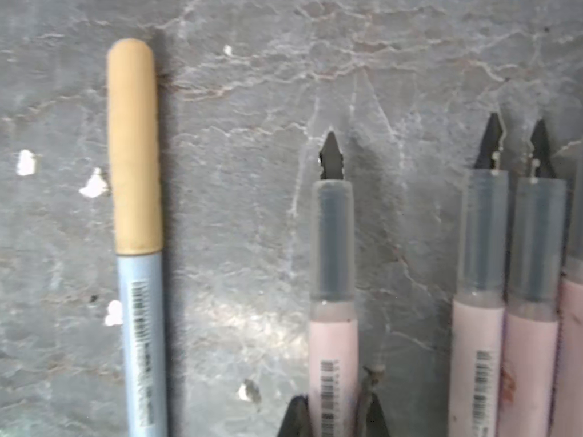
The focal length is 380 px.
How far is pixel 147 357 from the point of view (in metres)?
0.122

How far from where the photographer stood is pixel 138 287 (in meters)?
0.119

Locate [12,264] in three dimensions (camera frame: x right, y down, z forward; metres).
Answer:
(-0.098, 0.015, 0.151)

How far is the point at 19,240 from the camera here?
0.149 meters

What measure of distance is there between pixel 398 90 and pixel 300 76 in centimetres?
2.8

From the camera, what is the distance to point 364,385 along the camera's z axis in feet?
0.338

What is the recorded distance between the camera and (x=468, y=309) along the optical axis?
0.090m

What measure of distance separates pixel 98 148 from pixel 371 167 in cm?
9.1

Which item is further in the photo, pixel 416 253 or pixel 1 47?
pixel 1 47

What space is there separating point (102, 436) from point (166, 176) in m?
0.087

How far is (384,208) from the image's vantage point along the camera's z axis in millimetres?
104

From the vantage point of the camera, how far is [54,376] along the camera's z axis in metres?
0.148

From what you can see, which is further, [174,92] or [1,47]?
[1,47]

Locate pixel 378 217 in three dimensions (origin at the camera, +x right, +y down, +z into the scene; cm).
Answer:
(2.5, 0.0, 10.5)

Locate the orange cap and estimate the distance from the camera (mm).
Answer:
(132,149), 116 mm

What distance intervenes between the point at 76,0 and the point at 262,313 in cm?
11.4

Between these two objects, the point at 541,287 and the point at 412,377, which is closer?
the point at 541,287

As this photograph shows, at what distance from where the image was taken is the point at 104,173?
0.135m

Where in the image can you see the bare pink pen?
(334,286)
